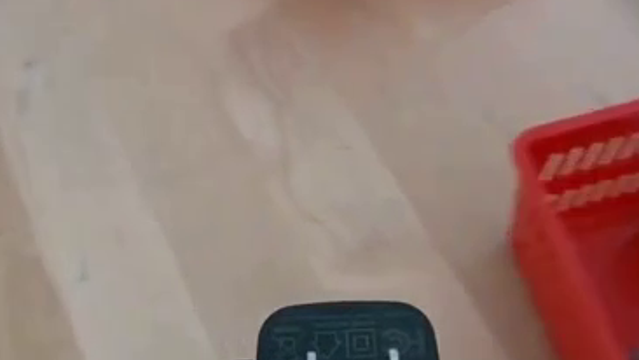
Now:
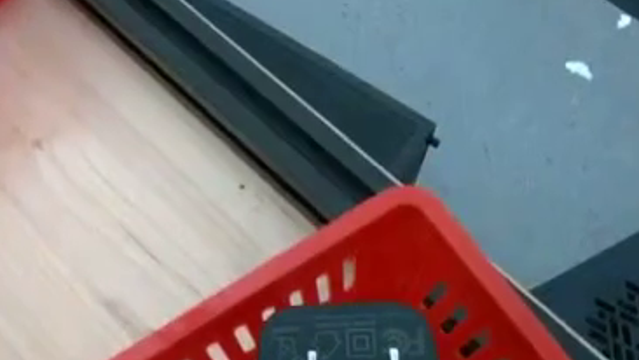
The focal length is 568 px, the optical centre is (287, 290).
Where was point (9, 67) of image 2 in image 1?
out of view
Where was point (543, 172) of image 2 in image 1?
out of view
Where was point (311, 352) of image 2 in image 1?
moved
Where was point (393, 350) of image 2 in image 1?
moved
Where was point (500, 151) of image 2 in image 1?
out of view
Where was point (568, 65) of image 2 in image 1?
out of view
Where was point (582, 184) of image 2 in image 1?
out of view
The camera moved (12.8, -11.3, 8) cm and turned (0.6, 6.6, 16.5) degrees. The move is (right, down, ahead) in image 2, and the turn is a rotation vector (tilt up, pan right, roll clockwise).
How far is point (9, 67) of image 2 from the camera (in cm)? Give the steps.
In image 1: out of view, so can't triangulate
Estimated depth ≈ 20.1 cm
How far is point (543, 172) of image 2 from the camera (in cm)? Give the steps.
In image 1: out of view, so can't triangulate
Estimated depth ≈ 114.3 cm
